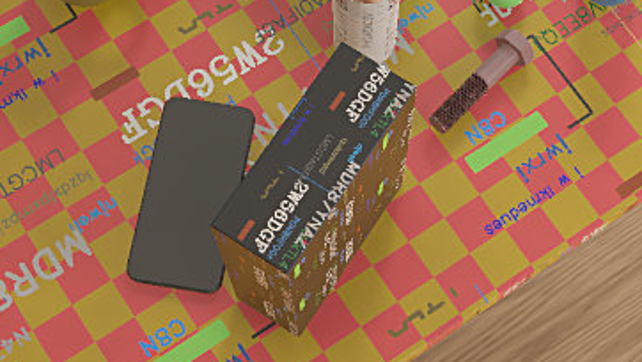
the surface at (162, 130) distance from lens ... 105.7 centimeters
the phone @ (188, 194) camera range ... 104.0 centimeters
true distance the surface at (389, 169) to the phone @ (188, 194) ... 18.9 centimeters
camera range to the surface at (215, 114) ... 106.0 centimeters
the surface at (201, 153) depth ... 105.0 centimeters
